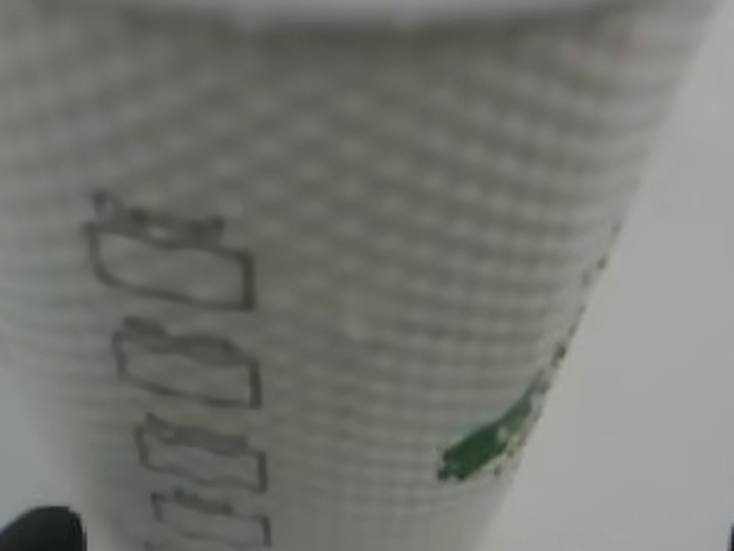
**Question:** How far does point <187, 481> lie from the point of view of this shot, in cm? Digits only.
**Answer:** 10.2

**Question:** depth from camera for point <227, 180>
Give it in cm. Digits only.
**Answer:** 6.8

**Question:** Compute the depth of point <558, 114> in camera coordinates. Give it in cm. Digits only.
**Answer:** 7.0

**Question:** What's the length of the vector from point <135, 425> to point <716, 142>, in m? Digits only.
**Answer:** 0.167

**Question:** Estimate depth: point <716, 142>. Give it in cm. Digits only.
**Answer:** 23.2

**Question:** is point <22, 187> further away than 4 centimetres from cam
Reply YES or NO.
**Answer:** YES

